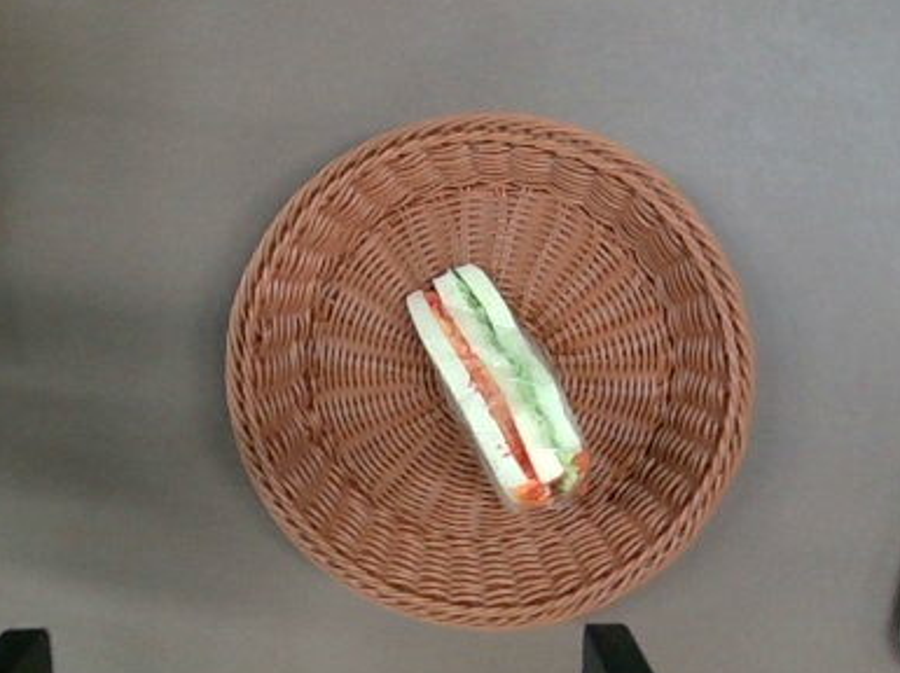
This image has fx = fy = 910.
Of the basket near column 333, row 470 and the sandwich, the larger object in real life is the basket.
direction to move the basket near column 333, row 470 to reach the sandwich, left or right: right
